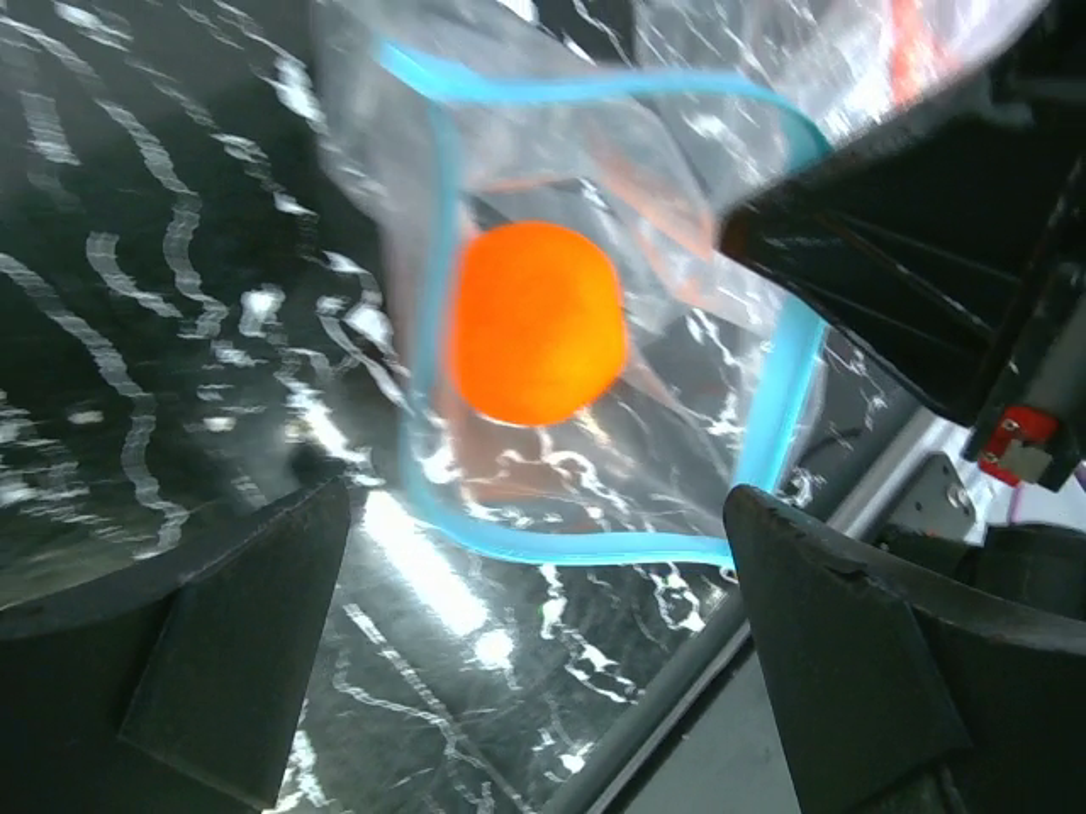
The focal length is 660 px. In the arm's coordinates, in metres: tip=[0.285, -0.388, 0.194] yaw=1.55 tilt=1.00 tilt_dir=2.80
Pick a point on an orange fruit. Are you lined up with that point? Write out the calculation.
Orange fruit: at (537, 331)
Spot straight below the gripper: (366, 473)
Gap right in the image ~ 0.034 m
Gap up in the image ~ 0.053 m
Image right, in the arm's axes = (cos(yaw), sin(yaw)) = (cos(1.55), sin(1.55)) = (0.021, 1.000)
Image up, in the arm's axes = (-sin(yaw), cos(yaw)) = (-1.000, 0.021)
Move = gap right * image right + gap up * image up = 0.034 * (0.021, 1.000) + 0.053 * (-1.000, 0.021) = (-0.052, 0.035) m
Target = tip + move = (0.285, -0.388) + (-0.052, 0.035) = (0.233, -0.353) m
Distance to move = sqrt((-0.052)**2 + 0.035**2) = 0.063 m
Lined up (within 0.02 m)? 0.063 >= 0.02, so no
